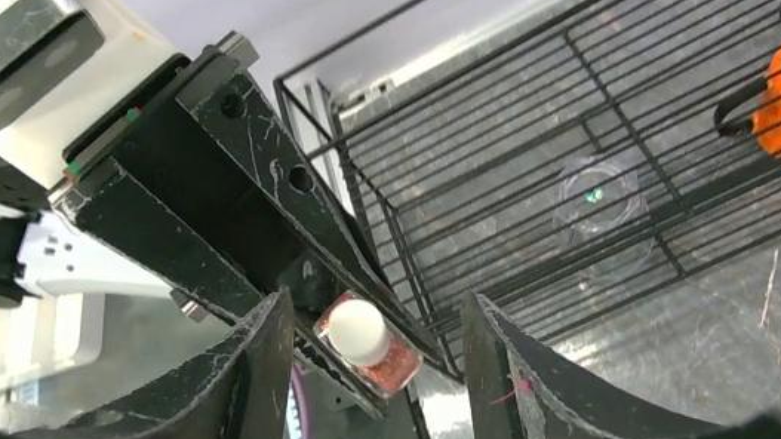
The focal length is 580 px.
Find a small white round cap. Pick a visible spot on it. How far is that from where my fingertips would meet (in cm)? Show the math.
Where the fingertips would meet: pixel (378, 305), depth ≈ 14.9 cm
Small white round cap: pixel (356, 322), depth ≈ 16.1 cm
Ahead = object depth - fingertip depth = 16.1 - 14.9 = 1.2 cm
Right of the fingertips ≈ -0.6 cm
Down from the fingertips ≈ 0.7 cm
Distance = sqrt(ahead^2 + right^2 + down^2) = sqrt(1.2^2 + (-0.6)^2 + 0.7^2) = 1.5 cm
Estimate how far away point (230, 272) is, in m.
0.190
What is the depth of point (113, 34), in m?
0.169
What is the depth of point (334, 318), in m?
0.163
